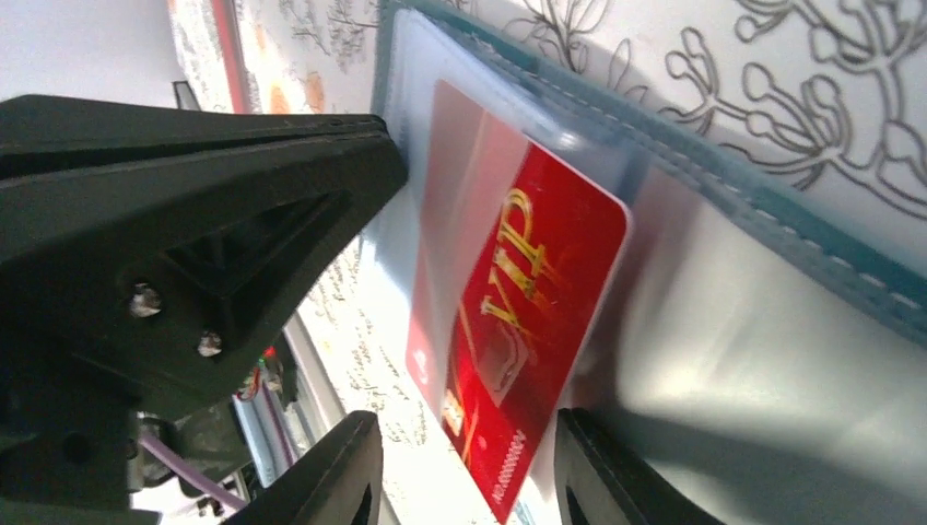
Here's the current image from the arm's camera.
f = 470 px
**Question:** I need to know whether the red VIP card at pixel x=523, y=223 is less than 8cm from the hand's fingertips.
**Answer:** Yes

